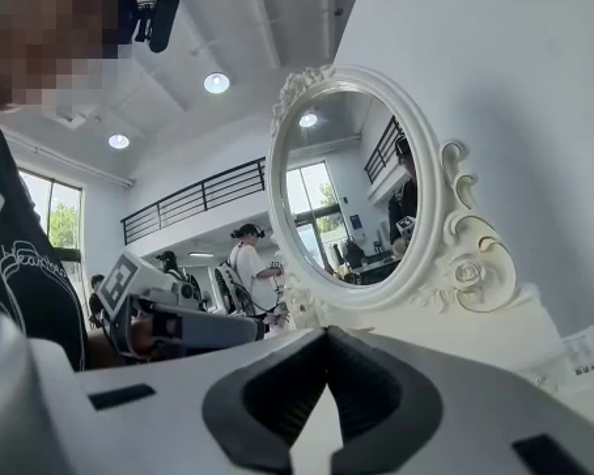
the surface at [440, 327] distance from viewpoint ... 0.3 metres.
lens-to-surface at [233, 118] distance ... 4.5 metres.
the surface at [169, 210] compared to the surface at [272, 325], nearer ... The surface at [272, 325].
